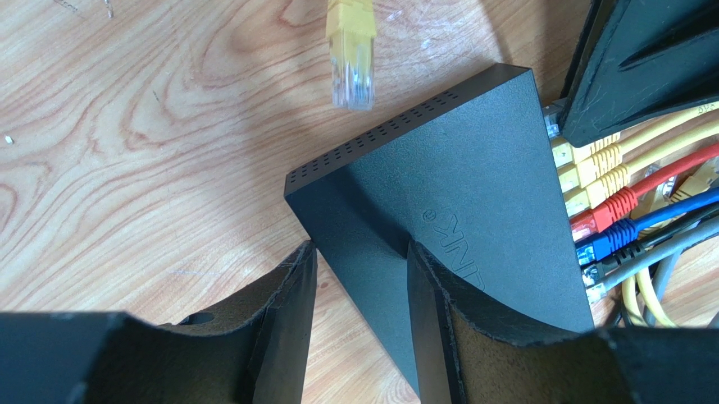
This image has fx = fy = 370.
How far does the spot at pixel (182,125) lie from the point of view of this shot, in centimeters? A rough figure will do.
14 cm
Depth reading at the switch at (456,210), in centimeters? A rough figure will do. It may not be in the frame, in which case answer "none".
15 cm
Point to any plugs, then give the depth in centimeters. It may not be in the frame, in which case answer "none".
(591,180), 16 cm
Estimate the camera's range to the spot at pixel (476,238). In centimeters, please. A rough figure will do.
15 cm
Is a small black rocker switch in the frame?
nope
